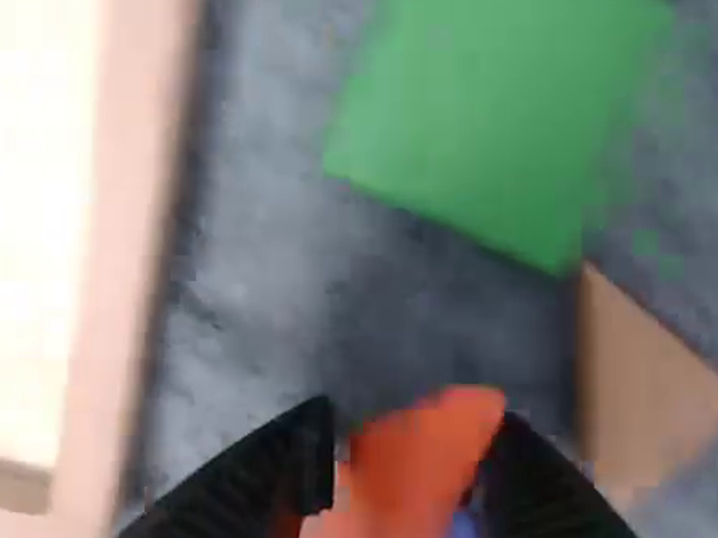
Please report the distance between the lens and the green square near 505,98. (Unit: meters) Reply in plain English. The z-distance from the camera to the green square near 505,98 is 0.089 m.
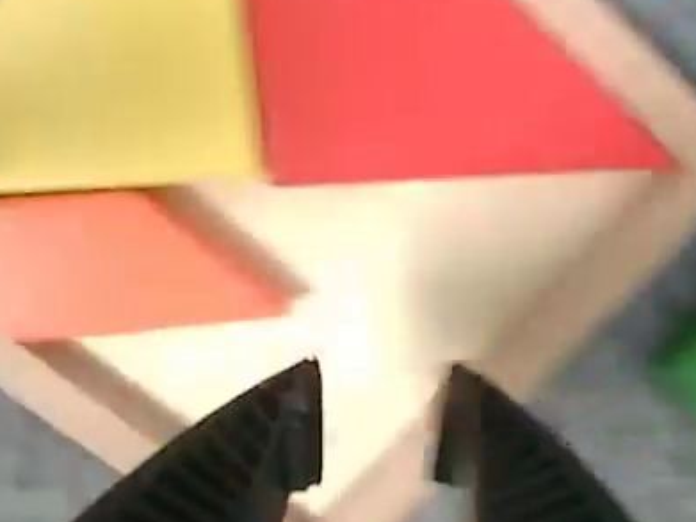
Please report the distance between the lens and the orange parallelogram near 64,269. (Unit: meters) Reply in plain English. The z-distance from the camera to the orange parallelogram near 64,269 is 0.144 m.
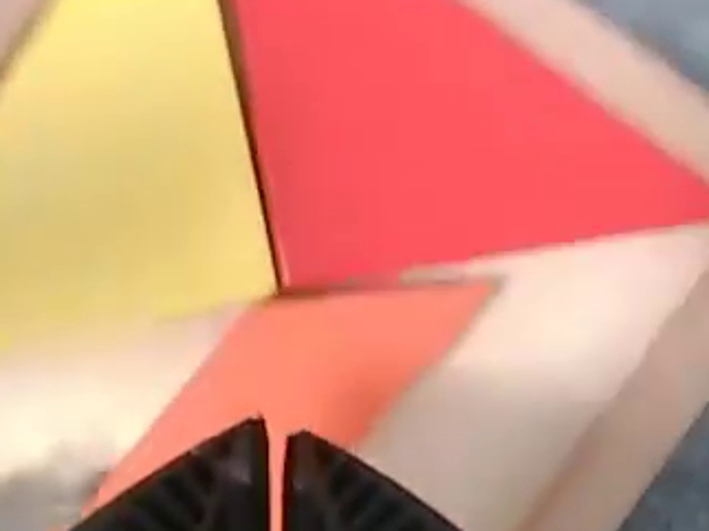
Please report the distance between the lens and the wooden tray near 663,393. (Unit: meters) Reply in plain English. The z-distance from the camera to the wooden tray near 663,393 is 0.148 m.
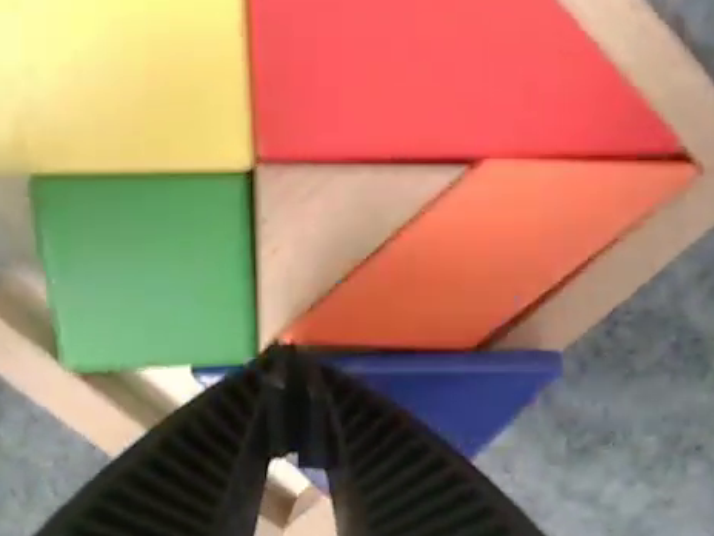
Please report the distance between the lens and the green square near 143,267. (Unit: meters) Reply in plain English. The z-distance from the camera to the green square near 143,267 is 0.119 m.
